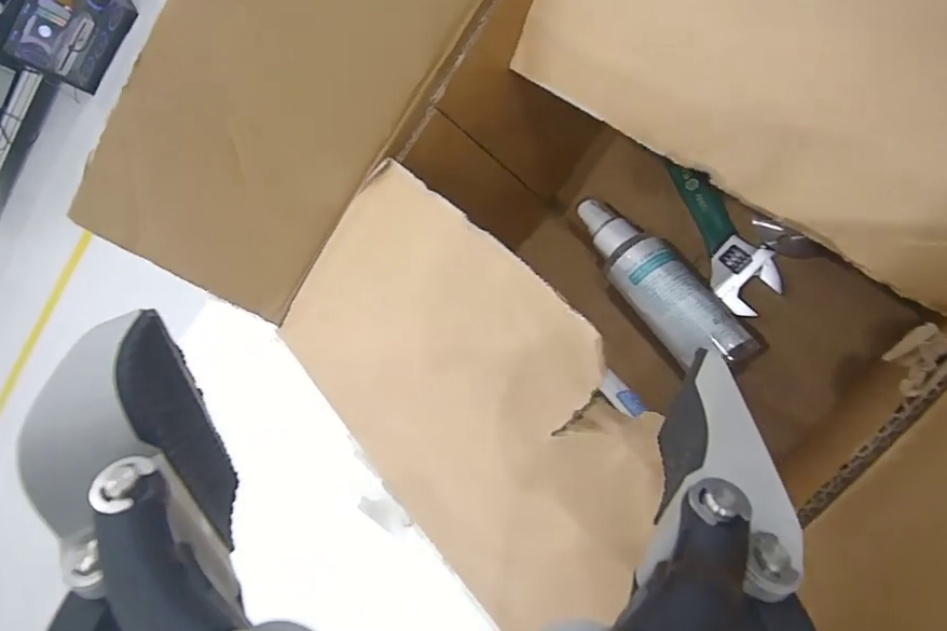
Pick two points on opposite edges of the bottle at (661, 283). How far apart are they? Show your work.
Real size ~ 4.0 cm
Edge pixels: (634, 309), (684, 262)
Size in pixels = sqrt((684 - 634)**2 + (309 - 262)**2) = 69 px
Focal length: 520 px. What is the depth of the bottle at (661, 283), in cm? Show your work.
Distance from the camera = focal length * real size / size in pixels = 520 * 4.0 / 69 = 30.1 cm
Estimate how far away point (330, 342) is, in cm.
27.3
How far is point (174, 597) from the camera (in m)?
0.07
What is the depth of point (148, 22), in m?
2.18
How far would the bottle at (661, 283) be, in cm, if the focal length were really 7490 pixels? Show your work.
Distance from the camera = focal length * real size / size in pixels = 7490 * 4.0 / 69 = 434.2 cm
